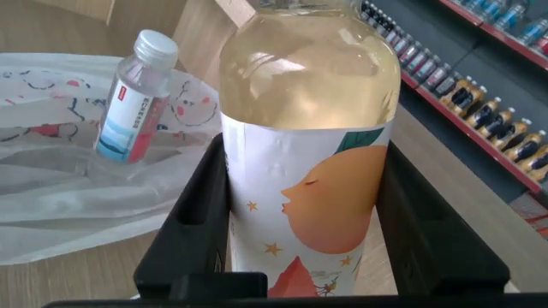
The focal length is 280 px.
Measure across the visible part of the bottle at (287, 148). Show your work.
Real size ≈ 5.3 cm
Opposite edges: (224, 148), (386, 148)
Size in the image = 386 - 224 = 162 px
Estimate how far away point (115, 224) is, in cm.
29.2
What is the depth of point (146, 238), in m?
0.337
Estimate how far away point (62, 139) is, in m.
0.346
